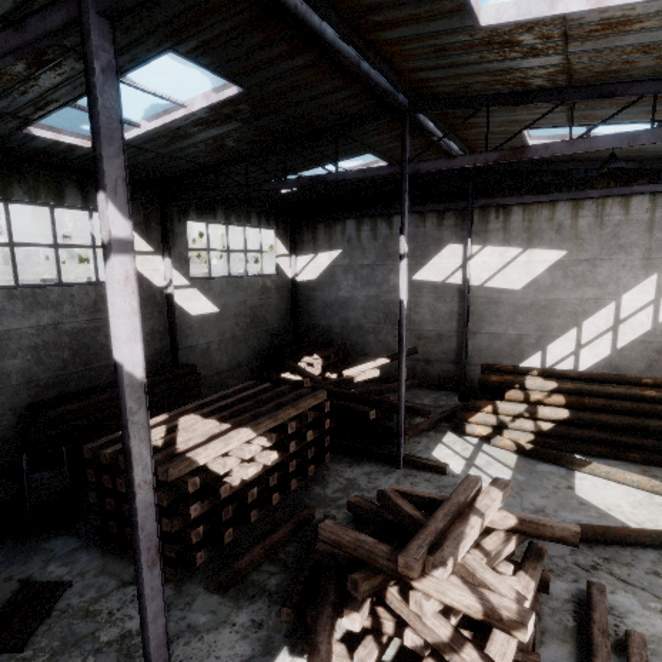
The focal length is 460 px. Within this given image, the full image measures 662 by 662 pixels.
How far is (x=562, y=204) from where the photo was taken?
1648 cm

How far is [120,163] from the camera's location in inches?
157

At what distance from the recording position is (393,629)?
572cm

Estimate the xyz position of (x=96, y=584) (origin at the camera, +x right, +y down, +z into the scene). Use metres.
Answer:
(-3.96, 4.27, 7.25)

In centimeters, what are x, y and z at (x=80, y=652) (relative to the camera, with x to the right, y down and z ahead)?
(-346, 445, 589)

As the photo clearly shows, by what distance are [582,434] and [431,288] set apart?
8.13m

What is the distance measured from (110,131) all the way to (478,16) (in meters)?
5.56

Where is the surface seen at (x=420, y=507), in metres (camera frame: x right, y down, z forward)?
(1.38, 2.77, 7.11)

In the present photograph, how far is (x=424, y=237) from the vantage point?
1873 cm

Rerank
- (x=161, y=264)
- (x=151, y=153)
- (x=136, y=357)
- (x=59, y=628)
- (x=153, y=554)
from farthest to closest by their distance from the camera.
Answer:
1. (x=161, y=264)
2. (x=151, y=153)
3. (x=59, y=628)
4. (x=153, y=554)
5. (x=136, y=357)

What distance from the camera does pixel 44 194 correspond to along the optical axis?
36.5ft

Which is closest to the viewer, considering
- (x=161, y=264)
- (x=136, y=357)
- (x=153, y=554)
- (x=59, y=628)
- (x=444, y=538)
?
(x=136, y=357)

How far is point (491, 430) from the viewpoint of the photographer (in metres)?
13.5

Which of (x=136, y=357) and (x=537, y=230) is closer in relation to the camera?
(x=136, y=357)

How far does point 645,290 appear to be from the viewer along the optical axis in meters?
15.7

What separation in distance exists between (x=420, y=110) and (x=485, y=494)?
8173 millimetres

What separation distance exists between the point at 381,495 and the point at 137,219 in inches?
438

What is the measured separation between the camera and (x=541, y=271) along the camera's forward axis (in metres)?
17.0

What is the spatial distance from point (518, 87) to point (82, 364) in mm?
12250

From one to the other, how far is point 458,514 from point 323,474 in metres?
5.58

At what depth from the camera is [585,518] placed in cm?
947

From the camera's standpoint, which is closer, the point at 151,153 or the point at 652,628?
the point at 652,628

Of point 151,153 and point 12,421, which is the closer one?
point 12,421
